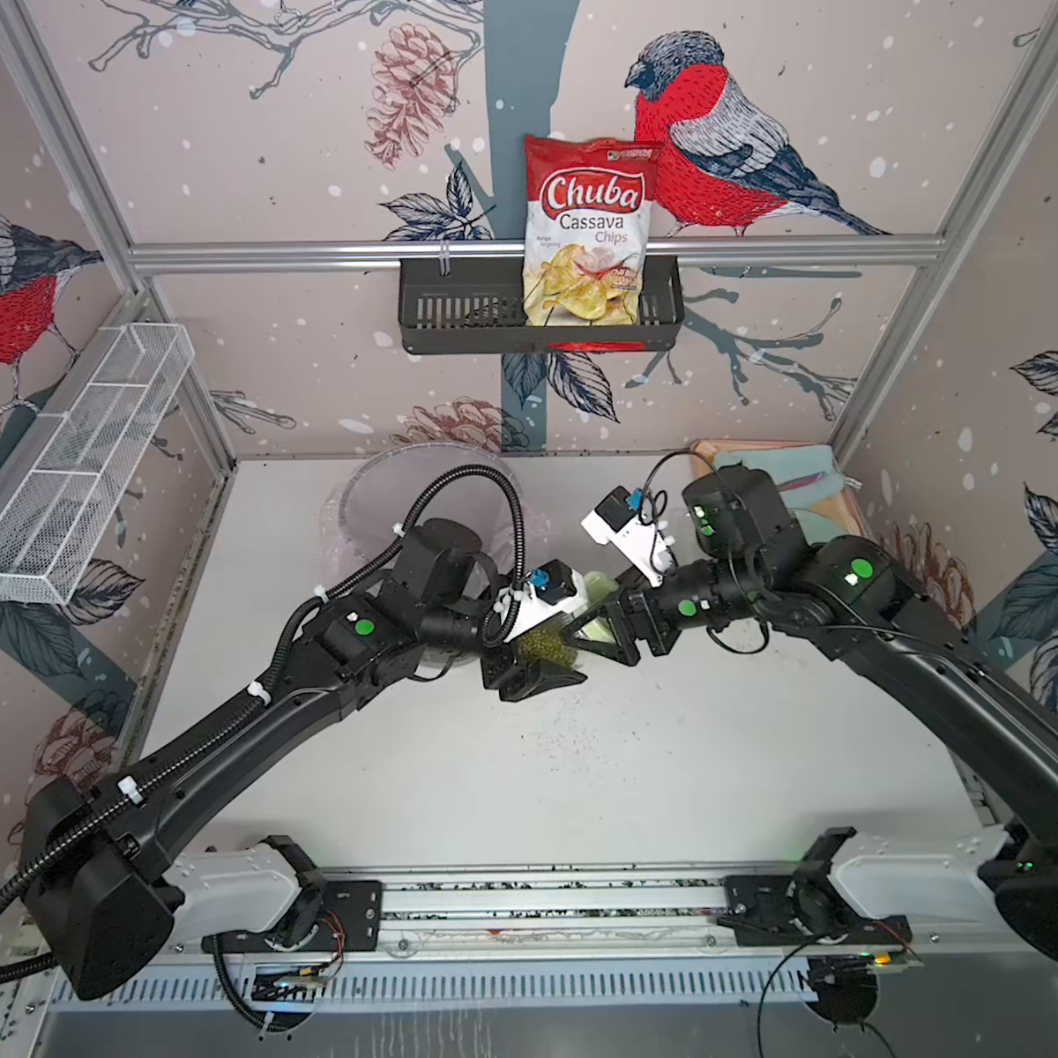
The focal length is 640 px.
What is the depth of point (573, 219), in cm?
86.9
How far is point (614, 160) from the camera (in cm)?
85.1
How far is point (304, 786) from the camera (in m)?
0.867
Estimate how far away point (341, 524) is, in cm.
79.5
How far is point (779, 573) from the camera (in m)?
0.505
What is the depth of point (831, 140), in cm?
87.9
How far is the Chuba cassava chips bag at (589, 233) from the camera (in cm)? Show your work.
True size: about 24.6 cm
Endpoints: (586, 327), (592, 139)
Size in the image = sqrt((592 - 586)^2 + (327 - 139)^2) = 188 px
Distance from the camera = focal length * true size / size in the image = 640 * 24.6 / 188 = 83.7 cm
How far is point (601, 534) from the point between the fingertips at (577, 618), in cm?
10.6
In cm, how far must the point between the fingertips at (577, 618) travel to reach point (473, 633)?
11.5
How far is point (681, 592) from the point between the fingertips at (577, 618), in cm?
12.7
